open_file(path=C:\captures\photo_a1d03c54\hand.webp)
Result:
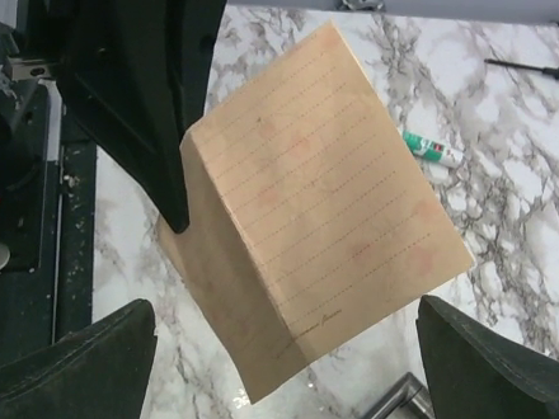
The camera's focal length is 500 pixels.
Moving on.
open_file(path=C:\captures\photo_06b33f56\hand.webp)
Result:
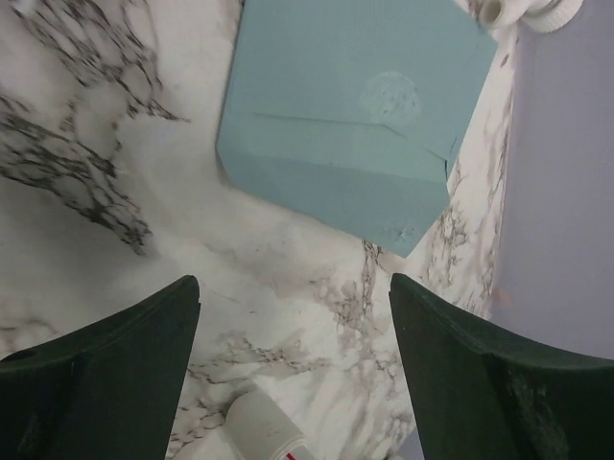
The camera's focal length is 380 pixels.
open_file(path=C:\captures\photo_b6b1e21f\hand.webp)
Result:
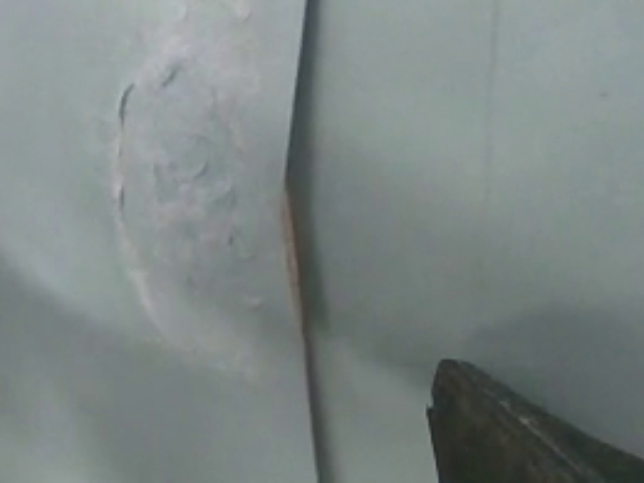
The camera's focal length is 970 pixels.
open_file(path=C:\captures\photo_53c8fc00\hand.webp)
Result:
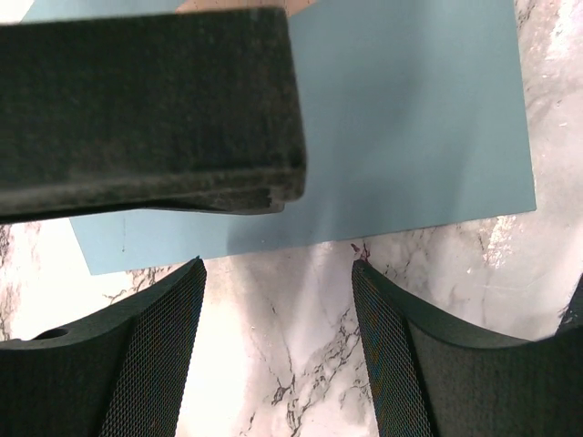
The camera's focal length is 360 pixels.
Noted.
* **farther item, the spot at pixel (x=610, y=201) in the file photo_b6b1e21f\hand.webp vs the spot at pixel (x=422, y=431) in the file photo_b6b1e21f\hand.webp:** The spot at pixel (x=422, y=431) in the file photo_b6b1e21f\hand.webp
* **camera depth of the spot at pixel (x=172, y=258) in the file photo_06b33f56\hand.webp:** 0.167 m
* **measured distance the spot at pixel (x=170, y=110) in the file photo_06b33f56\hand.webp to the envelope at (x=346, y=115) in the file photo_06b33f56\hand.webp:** 0.095 m
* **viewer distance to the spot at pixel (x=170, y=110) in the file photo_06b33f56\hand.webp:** 0.140 m
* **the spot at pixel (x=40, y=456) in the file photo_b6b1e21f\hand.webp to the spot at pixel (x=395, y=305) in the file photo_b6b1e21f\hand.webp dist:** 0.092 m
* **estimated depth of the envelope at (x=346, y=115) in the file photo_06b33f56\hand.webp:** 0.201 m
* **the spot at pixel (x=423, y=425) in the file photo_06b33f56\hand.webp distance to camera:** 0.107 m
